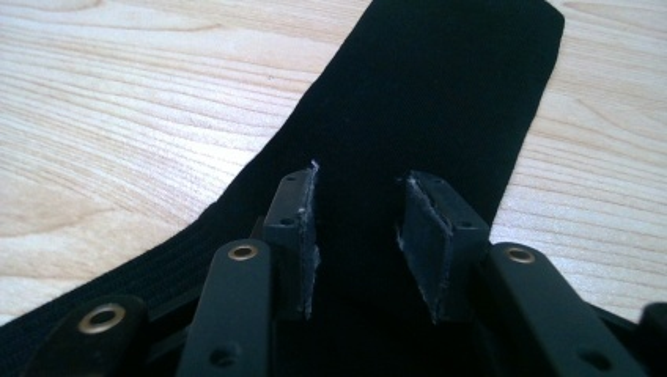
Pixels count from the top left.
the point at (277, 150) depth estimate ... 115 mm
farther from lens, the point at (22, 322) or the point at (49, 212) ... the point at (49, 212)
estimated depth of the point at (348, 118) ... 119 mm
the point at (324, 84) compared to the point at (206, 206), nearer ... the point at (206, 206)
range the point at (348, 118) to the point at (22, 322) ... 106 mm
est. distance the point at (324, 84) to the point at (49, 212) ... 108 mm
